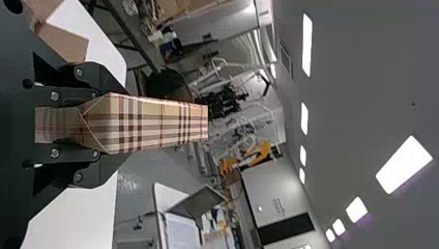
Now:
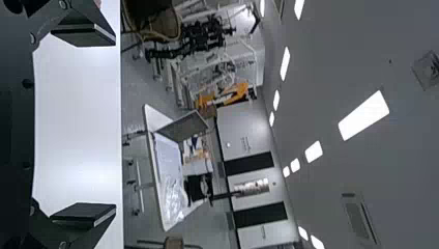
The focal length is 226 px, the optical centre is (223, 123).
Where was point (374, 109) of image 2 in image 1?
[413, 156]
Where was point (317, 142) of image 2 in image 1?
[357, 198]
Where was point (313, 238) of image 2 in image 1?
out of view
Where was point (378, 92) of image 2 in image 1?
[411, 138]
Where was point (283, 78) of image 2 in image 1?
[305, 132]
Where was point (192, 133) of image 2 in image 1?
[210, 206]
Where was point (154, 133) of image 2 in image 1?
[165, 213]
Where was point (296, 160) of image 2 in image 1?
[338, 221]
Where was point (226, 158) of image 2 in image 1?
[259, 224]
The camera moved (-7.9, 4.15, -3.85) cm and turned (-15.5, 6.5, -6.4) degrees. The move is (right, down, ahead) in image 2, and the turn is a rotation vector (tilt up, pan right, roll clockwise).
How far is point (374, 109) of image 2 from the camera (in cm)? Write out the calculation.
Match in image 1: (413, 156)
Lens distortion: small
Without the rotation = (413, 156) rotated by (15.5, -6.5, 6.4) degrees = (370, 112)
Parallax in x = 370 - 374 = -4 px, too small to triangulate
Estimated depth: about 257.1 cm
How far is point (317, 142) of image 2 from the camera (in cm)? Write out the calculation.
Match in image 1: (357, 198)
Lens distortion: small
Without the rotation = (357, 198) rotated by (15.5, -6.5, 6.4) degrees = (313, 144)
Parallax in x = 313 - 317 = -4 px, too small to triangulate
Estimated depth: about 480.2 cm
